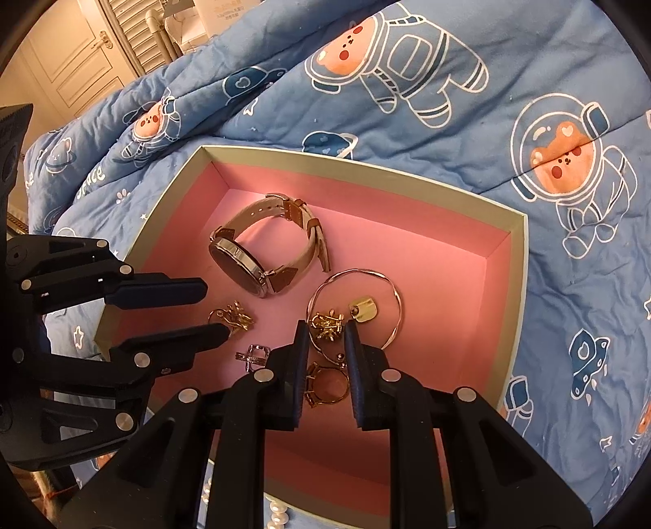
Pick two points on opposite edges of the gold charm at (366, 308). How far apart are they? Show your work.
Physical size ≈ 1.4 cm
Edges: (350, 314), (376, 305)
Size in pixels = √((376 - 350)² + (314 - 305)²) = 28 px
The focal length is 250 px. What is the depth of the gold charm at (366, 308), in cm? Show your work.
Distance from the camera = focal length × physical size / size in pixels = 250 × 1.4 / 28 = 12.5 cm
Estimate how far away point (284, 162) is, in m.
0.131
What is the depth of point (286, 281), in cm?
13.1
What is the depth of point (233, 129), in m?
0.195
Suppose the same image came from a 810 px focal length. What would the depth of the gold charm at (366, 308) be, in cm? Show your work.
Distance from the camera = focal length × physical size / size in pixels = 810 × 1.4 / 28 = 40.5 cm
